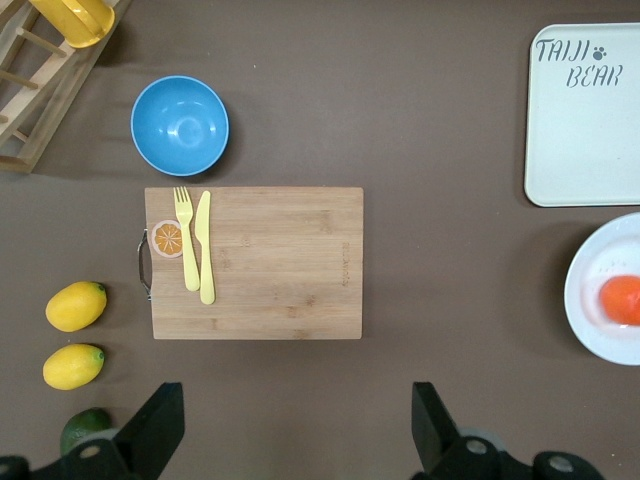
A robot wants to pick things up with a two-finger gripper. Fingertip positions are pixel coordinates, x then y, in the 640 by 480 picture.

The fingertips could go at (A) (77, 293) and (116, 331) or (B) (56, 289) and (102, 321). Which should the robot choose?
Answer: B

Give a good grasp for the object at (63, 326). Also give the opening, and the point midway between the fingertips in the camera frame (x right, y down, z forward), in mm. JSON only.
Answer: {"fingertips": [[66, 279], [94, 329]], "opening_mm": 86, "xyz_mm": [-365, 91, 579]}

